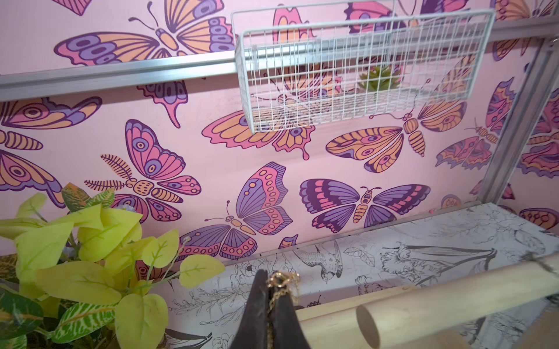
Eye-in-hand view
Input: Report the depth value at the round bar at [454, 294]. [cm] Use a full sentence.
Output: The round bar at [454, 294] is at a depth of 10.4 centimetres.
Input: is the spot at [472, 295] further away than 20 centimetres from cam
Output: No
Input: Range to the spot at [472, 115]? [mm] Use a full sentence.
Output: The spot at [472, 115] lies at roughly 473 millimetres from the camera.
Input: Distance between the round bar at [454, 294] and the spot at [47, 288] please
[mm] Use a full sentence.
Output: The vector from the round bar at [454, 294] to the spot at [47, 288] has a length of 258 millimetres.
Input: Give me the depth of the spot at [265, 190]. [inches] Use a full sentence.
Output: The depth of the spot at [265, 190] is 17.1 inches.
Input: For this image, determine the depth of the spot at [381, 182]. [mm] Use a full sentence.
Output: The distance between the lens and the spot at [381, 182] is 498 millimetres.
